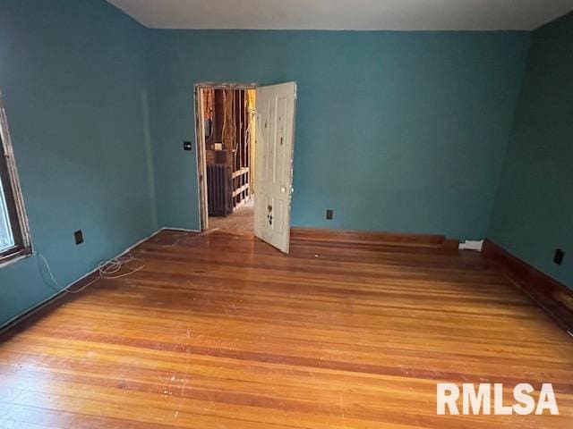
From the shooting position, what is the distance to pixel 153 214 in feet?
13.5

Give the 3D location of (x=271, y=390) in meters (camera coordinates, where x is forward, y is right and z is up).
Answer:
(1.70, -0.08, -0.99)

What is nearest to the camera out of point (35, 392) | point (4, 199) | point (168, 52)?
point (35, 392)

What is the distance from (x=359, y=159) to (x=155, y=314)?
2.88 m

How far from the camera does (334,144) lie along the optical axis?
3.83 meters

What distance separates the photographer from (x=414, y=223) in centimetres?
401

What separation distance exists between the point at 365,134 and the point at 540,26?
6.65 ft

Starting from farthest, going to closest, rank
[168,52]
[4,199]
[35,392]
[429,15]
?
[168,52]
[429,15]
[4,199]
[35,392]

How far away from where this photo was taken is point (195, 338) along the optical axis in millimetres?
2102

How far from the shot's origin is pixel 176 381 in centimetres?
173

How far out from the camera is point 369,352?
2020mm

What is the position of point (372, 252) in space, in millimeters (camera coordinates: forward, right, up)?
(3762, 1067, -475)

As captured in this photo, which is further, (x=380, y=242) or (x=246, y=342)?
(x=380, y=242)

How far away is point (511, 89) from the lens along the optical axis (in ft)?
11.4

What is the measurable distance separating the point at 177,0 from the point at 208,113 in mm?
2607

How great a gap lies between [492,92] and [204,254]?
3852mm

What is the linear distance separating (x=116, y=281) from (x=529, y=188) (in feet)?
14.1

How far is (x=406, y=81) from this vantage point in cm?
357

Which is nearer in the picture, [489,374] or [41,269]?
[489,374]

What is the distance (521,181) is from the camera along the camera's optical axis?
3330 mm

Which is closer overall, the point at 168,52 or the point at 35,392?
the point at 35,392

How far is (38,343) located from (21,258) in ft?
2.20

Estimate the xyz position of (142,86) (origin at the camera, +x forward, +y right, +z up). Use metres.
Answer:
(3.65, -1.74, 1.56)
